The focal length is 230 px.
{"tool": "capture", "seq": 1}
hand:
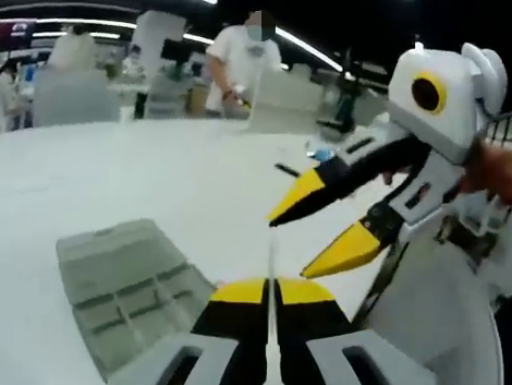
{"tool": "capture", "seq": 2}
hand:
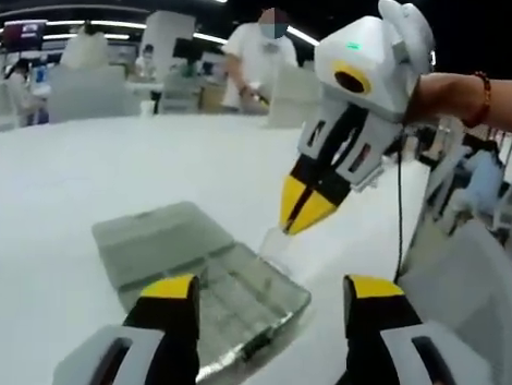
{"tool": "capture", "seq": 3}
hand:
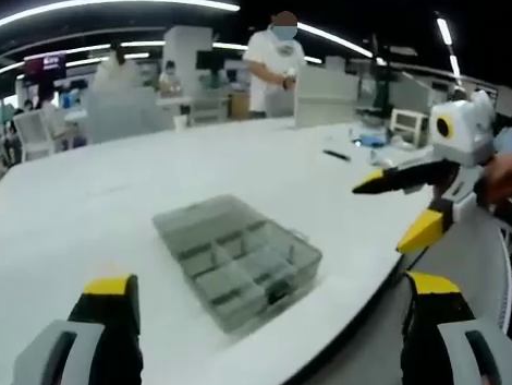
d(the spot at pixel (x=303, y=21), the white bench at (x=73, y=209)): 5155 mm.
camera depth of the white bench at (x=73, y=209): 436 mm.
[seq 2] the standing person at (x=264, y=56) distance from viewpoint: 1426 mm.
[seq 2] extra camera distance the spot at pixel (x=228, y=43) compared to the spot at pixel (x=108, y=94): 430 mm.
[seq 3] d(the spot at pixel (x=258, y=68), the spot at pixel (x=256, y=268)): 1458 mm.
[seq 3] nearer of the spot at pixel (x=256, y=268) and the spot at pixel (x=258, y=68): The spot at pixel (x=256, y=268).
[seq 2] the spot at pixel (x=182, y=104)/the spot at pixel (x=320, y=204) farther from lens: The spot at pixel (x=182, y=104).
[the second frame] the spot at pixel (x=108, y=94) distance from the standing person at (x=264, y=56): 1058 mm.
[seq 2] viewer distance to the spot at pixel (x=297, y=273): 314 mm.
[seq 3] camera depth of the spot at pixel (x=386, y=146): 1022 mm.
